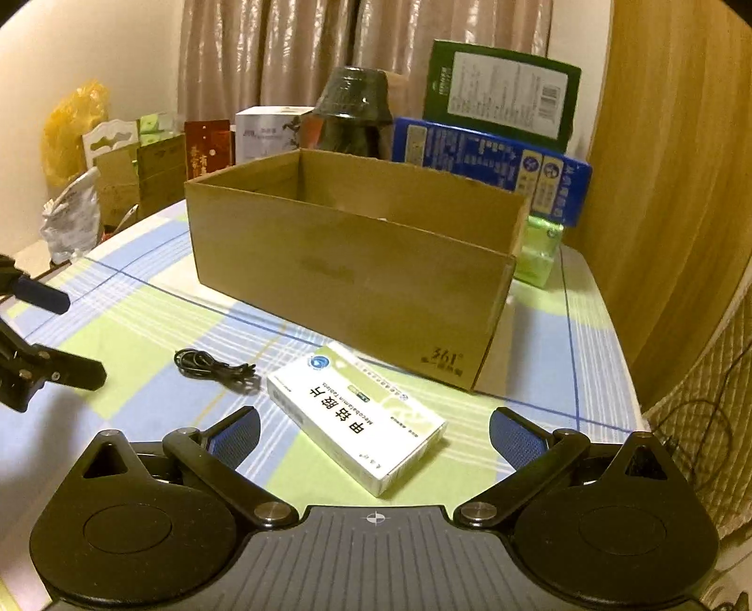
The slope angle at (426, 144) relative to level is 90 deg.
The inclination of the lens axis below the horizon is 34 deg.
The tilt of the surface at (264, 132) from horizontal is 89 deg.
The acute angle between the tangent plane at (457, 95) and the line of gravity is 0 deg.
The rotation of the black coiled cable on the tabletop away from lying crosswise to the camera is 8 deg.
